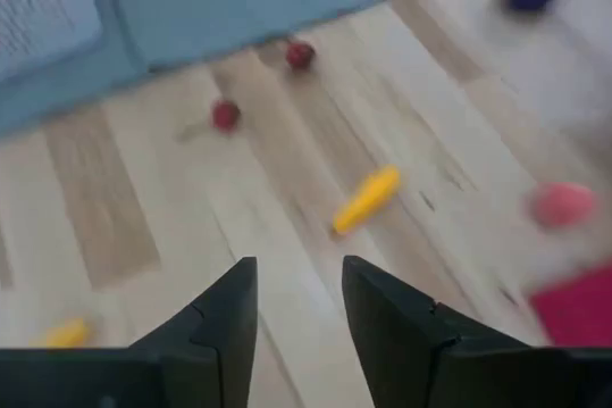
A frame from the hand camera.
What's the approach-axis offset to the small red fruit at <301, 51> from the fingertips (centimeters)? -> 21.8
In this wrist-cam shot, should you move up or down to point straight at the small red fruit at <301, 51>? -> up
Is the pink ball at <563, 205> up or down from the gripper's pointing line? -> down
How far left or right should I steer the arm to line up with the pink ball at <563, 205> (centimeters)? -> right: 18.2
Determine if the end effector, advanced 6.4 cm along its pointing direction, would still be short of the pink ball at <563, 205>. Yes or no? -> Yes.
